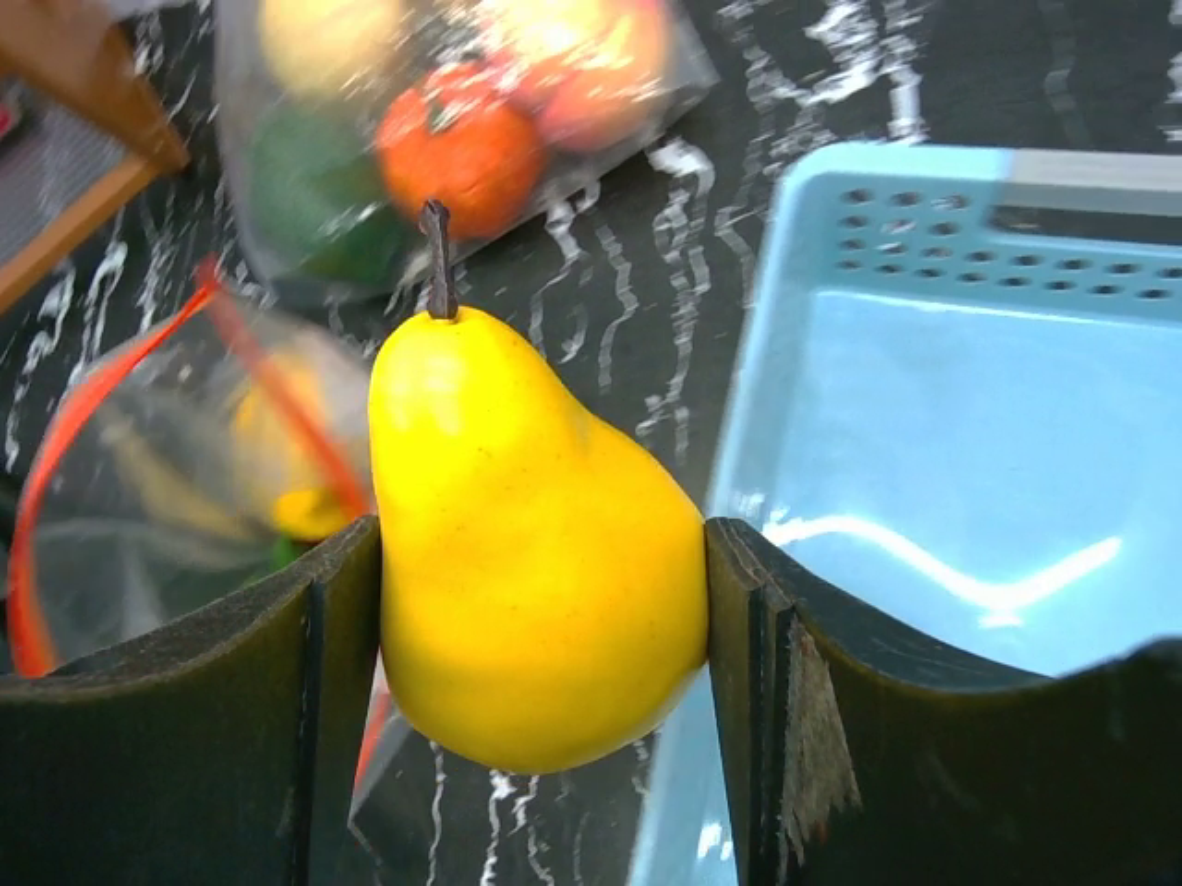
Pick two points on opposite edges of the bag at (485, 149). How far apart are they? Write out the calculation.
Actual span ≈ 20.0 cm
Opposite edges: (220, 149), (639, 149)
Apparent span = 639 - 220 = 419 px
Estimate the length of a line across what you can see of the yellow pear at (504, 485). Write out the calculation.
Actual span ≈ 5.3 cm
Opposite edges: (377, 493), (670, 476)
Apparent span = sqrt((670 - 377)^2 + (493 - 476)^2) = 293 px
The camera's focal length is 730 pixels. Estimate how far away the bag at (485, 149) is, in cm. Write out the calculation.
Distance = focal length * actual span / apparent span = 730 * 20.0 / 419 = 34.8 cm
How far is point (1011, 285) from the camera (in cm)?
26.9
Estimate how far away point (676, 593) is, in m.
0.127
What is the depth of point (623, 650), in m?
0.119
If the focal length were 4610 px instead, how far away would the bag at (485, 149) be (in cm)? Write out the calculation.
Distance = focal length * actual span / apparent span = 4610 * 20.0 / 419 = 220.0 cm
